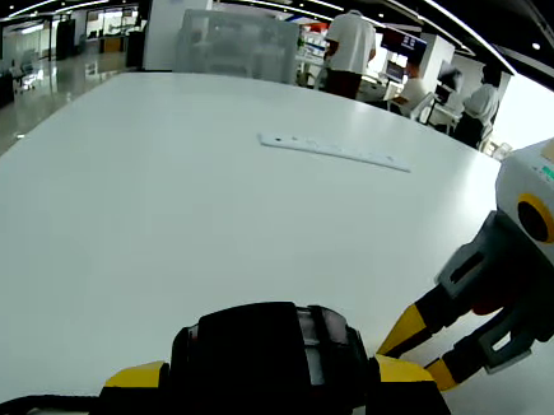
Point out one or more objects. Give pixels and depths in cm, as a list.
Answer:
- black case (266,372): 6.8 cm

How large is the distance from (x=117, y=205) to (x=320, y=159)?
27.6 centimetres

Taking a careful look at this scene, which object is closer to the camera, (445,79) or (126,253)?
(126,253)

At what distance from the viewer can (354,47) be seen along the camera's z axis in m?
2.30

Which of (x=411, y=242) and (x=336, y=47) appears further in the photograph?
(x=336, y=47)

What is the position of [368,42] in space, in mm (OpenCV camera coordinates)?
(930, -1722, 2301)

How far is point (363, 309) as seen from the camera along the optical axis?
188mm

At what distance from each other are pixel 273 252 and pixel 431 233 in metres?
0.21

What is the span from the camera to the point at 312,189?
0.31 m

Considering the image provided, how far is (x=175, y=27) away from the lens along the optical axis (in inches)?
155.45

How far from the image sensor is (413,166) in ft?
1.57

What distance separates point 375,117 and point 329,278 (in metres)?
0.67

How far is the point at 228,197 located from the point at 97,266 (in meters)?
0.14

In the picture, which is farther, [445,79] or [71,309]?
[445,79]

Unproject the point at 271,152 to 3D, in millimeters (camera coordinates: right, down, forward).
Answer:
(-7, -77, 370)

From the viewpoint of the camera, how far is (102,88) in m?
0.53

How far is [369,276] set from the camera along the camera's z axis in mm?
218

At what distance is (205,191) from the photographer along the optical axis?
267 millimetres
